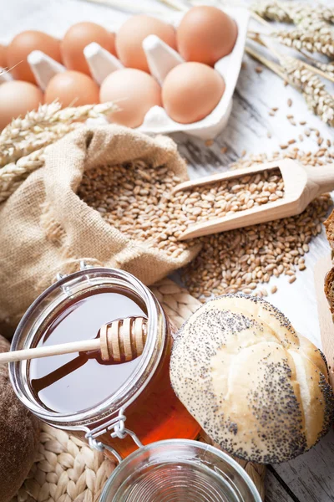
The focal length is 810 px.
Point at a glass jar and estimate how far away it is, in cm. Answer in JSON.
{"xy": [133, 395], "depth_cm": 53.0}
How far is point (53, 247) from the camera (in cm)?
64.3
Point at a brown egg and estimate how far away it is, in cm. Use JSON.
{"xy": [130, 95], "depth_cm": 67.3}
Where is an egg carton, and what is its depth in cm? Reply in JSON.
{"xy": [159, 72], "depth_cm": 68.7}
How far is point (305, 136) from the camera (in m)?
0.678
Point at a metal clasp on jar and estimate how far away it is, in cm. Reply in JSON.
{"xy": [116, 433], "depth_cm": 52.2}
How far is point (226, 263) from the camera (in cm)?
65.3
